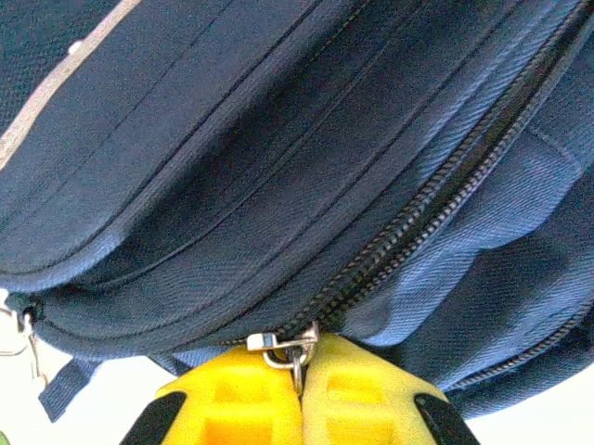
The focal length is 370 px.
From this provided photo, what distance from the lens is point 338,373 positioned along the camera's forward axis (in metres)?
0.07

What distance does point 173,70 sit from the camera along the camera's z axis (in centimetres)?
9.2

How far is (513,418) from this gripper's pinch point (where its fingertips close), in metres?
0.15

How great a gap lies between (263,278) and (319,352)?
2.0 cm

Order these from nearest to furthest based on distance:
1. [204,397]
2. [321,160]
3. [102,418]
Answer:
[204,397] → [321,160] → [102,418]

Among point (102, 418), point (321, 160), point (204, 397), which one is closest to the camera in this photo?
point (204, 397)

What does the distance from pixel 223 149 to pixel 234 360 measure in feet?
0.16

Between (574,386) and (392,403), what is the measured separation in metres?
0.17

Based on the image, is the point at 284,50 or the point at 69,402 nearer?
the point at 284,50

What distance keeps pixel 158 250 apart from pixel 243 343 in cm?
3.3

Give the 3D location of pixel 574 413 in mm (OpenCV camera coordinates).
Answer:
(132, 90, 171)

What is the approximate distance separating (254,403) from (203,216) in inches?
1.86

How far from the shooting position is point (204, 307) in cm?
8.2

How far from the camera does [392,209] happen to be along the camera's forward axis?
8.0cm

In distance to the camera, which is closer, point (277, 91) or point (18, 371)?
point (277, 91)

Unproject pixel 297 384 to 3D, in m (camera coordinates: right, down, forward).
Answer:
(0.000, 0.030, 0.067)

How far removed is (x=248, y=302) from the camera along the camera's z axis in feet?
0.26

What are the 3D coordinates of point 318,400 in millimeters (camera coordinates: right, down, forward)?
(4, 30, 62)

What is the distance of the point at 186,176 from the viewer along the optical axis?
8.7 cm

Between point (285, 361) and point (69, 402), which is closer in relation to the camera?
point (285, 361)

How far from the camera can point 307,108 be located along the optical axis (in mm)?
87

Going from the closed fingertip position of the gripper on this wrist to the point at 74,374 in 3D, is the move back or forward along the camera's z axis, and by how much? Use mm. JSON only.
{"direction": "forward", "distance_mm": 179}

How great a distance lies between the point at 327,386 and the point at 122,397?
0.25 m

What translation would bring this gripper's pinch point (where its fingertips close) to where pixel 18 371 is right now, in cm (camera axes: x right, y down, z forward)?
(-22.5, 8.7, 19.8)

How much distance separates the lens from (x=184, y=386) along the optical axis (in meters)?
0.07

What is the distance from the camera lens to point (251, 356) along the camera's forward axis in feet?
0.25

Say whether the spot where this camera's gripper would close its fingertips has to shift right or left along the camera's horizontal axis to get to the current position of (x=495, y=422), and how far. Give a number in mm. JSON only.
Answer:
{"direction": "right", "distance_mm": 99}
